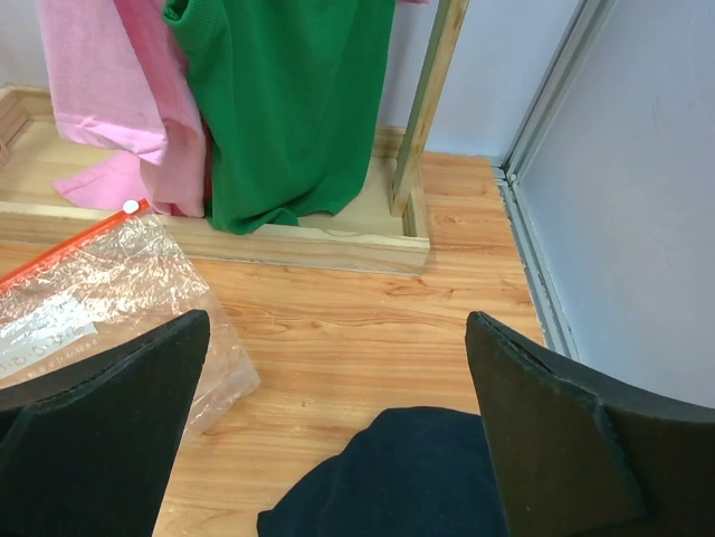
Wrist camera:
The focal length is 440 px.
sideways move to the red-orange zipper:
11.8 in to the left.
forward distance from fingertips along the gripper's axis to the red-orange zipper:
7.9 in.
